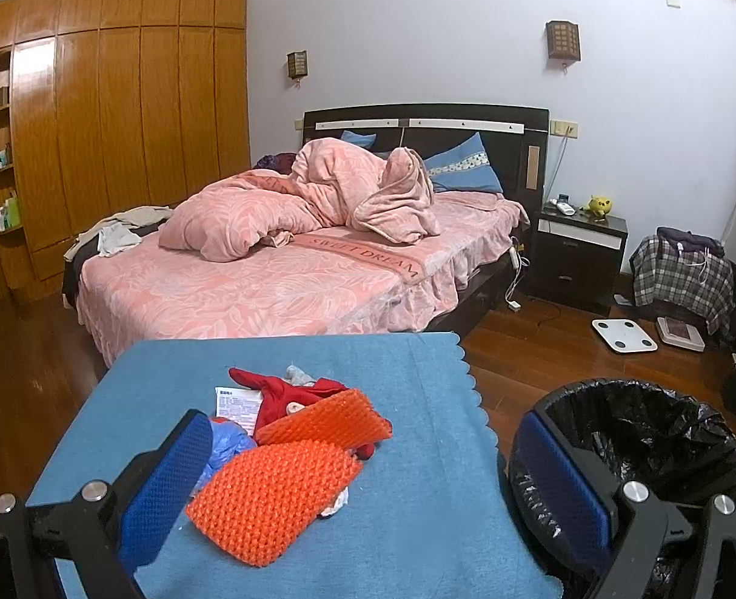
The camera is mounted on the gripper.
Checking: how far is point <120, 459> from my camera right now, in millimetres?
Depth: 356mm.
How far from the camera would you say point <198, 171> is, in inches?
It's about 121.7in away.
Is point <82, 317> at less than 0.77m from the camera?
nope
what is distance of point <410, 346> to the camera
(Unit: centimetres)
Maybe 59.3cm.
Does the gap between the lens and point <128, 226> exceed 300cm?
nope
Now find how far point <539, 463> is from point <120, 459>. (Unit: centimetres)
The distance is about 47.0cm.
